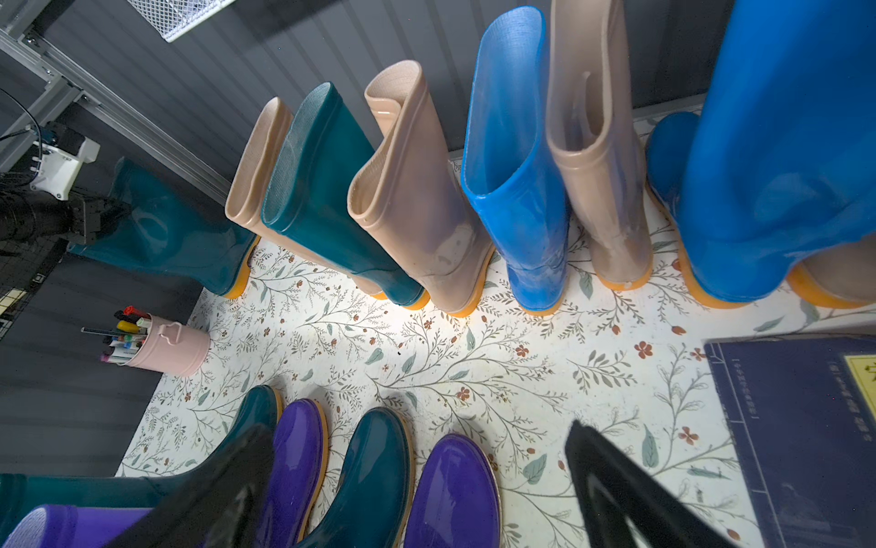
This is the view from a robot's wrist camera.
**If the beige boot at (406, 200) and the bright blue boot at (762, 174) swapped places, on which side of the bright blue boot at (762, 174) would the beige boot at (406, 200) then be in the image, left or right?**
Right

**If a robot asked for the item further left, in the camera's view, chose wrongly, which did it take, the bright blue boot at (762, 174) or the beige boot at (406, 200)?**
The bright blue boot

